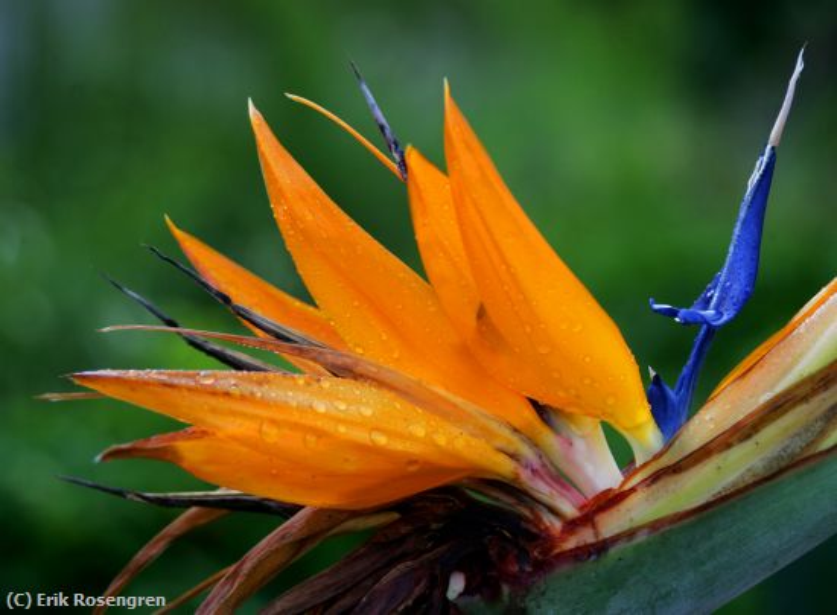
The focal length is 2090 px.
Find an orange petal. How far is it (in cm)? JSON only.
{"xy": [308, 434], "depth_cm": 47.0}
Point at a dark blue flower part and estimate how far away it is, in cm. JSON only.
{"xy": [723, 282], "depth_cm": 50.8}
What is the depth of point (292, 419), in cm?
46.9
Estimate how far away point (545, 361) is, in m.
0.490
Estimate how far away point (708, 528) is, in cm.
46.8
